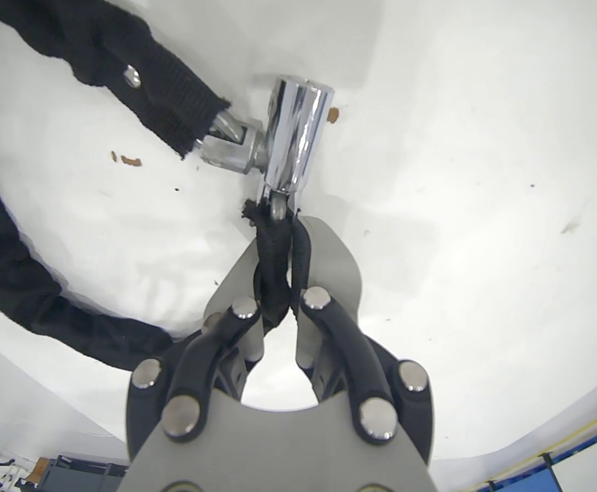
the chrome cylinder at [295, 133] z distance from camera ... 79 mm
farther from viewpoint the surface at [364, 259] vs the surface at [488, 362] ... the surface at [488, 362]
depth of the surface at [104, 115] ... 90 mm
